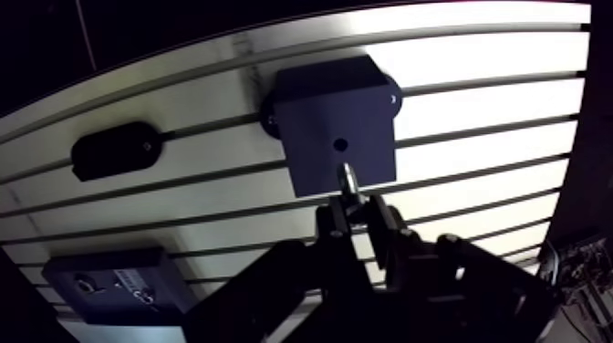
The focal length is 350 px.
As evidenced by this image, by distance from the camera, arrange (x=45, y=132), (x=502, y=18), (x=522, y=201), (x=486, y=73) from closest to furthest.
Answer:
(x=502, y=18), (x=486, y=73), (x=45, y=132), (x=522, y=201)

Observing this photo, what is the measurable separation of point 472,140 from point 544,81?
0.10 meters

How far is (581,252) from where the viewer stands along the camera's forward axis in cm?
172.1

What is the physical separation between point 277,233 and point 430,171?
0.17 m

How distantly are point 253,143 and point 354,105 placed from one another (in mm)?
121

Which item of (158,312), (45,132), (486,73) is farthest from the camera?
(158,312)

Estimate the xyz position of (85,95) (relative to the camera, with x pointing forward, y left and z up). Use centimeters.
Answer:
(27.6, 19.2, 7.4)

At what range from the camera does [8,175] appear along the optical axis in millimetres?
333

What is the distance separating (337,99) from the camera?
211 millimetres

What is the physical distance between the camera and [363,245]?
0.38 meters

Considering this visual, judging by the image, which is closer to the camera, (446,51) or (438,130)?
(446,51)

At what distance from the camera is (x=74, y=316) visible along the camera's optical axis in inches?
19.07

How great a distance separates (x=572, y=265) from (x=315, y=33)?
8.100ft

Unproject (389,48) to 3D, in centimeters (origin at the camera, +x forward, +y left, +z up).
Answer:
(25.9, -7.6, 10.0)

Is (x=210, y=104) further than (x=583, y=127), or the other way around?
(x=583, y=127)

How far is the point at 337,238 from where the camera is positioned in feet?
0.43

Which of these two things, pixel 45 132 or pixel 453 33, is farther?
pixel 45 132

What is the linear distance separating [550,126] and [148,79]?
39.6 centimetres

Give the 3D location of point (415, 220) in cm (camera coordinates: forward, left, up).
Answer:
(36.4, -13.3, -4.9)

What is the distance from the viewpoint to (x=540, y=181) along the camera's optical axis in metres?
0.33

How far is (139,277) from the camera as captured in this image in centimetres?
40.8

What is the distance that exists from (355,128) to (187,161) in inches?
6.71

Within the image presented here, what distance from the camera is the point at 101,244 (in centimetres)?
38.7
